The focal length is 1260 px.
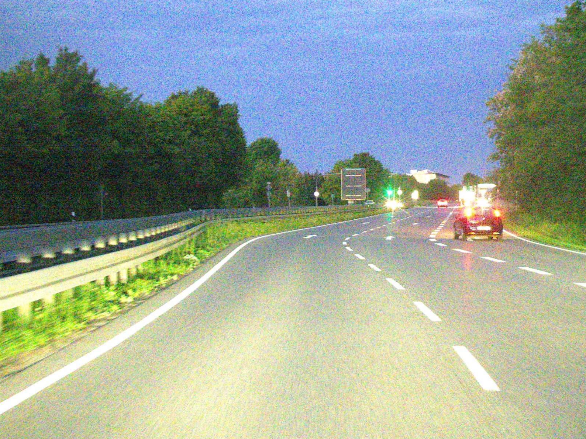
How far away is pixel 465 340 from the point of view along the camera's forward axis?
570 inches

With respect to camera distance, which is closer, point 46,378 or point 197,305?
point 46,378

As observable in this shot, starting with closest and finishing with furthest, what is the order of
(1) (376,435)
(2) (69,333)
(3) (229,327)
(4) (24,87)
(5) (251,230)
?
1. (1) (376,435)
2. (2) (69,333)
3. (3) (229,327)
4. (5) (251,230)
5. (4) (24,87)

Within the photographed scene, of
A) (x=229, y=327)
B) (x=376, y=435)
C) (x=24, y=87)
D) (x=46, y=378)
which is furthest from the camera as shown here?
(x=24, y=87)

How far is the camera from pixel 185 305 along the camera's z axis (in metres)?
18.4

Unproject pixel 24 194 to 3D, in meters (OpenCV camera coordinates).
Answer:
(-14.56, -1.36, 68.92)

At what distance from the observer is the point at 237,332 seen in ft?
48.8

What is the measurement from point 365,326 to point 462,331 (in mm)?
1221

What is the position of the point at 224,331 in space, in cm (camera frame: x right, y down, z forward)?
(-80, 131, 1486)

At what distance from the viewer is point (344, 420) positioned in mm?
9030

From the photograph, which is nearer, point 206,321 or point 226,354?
point 226,354

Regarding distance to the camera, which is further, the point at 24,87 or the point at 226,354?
the point at 24,87

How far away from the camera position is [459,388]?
35.1ft

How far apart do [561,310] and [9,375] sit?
34.4 feet

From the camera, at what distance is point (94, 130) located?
76772mm

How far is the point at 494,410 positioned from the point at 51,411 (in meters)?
3.31

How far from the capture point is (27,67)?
70.3 metres

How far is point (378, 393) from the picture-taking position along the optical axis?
1032cm

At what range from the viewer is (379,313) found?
707 inches

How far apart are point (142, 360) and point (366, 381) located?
2.37 m

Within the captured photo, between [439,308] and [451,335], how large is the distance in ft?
12.7

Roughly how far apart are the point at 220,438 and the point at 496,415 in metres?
2.25

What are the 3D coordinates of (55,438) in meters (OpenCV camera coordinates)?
(-1.53, 1.41, 8.21)
